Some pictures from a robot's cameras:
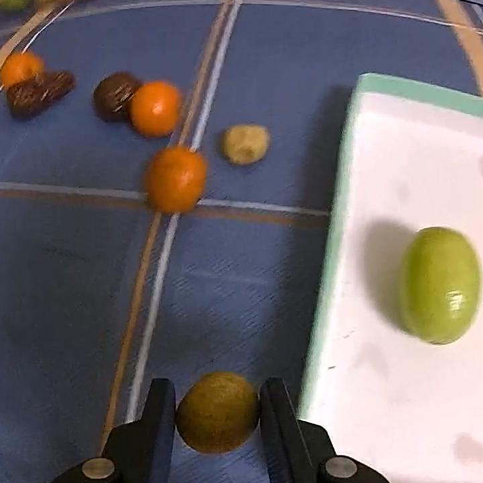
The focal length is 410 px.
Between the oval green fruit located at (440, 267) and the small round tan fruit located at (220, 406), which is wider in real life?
oval green fruit
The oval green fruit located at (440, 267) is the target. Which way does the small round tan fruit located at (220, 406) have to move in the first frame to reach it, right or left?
right
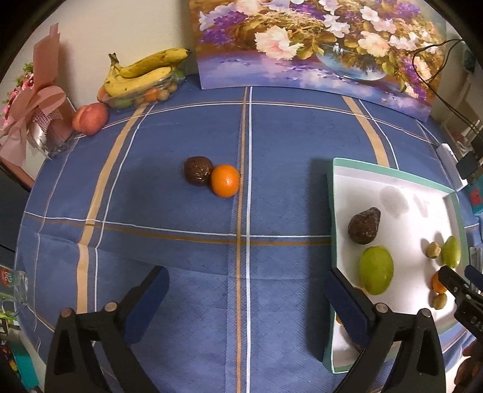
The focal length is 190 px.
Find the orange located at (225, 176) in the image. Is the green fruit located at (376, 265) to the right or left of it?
right
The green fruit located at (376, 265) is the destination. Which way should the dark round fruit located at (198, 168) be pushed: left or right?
right
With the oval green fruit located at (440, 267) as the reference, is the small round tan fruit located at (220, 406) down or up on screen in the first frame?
down
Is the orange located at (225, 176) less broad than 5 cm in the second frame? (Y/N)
Y
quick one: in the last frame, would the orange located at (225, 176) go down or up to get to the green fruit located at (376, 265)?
down
